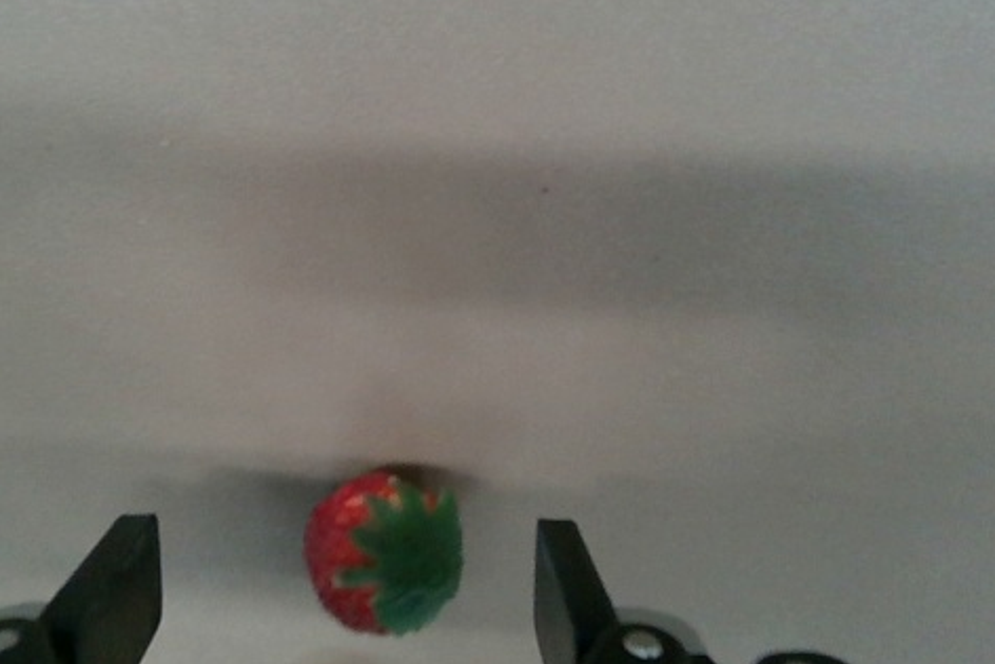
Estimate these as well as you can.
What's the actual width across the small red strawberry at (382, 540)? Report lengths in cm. 3.2 centimetres
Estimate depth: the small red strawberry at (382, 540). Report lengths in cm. 15.9 centimetres
